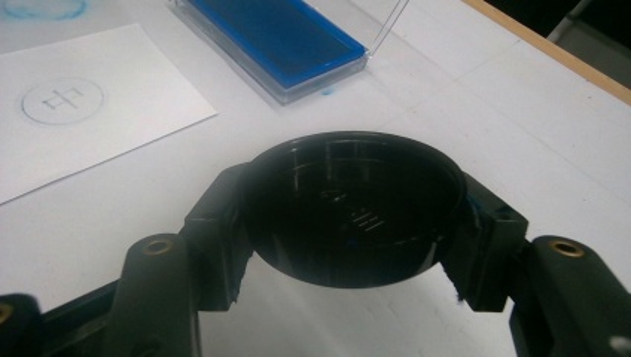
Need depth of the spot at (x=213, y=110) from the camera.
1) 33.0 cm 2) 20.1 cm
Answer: 2) 20.1 cm
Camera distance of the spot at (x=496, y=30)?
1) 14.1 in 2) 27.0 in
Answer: 1) 14.1 in
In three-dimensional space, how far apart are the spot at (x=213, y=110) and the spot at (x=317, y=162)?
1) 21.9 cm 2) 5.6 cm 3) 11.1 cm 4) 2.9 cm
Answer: 3) 11.1 cm
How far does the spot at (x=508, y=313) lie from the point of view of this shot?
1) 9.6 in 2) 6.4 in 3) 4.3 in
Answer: 2) 6.4 in
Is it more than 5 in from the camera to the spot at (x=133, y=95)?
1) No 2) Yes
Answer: 2) Yes
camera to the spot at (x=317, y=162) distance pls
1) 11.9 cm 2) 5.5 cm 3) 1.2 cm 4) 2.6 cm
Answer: 1) 11.9 cm
